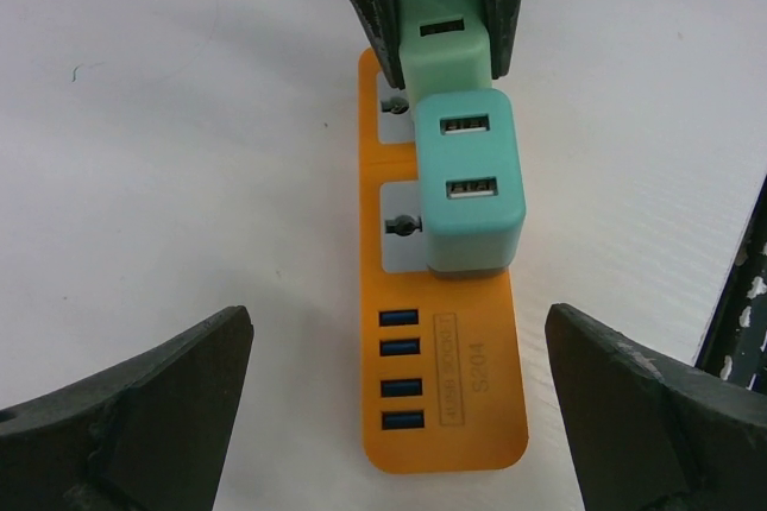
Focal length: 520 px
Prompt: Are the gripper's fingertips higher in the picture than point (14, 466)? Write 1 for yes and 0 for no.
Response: 1.

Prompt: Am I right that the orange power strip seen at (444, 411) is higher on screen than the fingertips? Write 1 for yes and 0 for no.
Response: 0.

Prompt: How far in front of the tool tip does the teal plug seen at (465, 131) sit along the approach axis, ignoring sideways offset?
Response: About 0.027 m.

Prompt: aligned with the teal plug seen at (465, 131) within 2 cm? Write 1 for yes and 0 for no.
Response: 0

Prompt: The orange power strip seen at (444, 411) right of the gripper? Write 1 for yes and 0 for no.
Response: 1

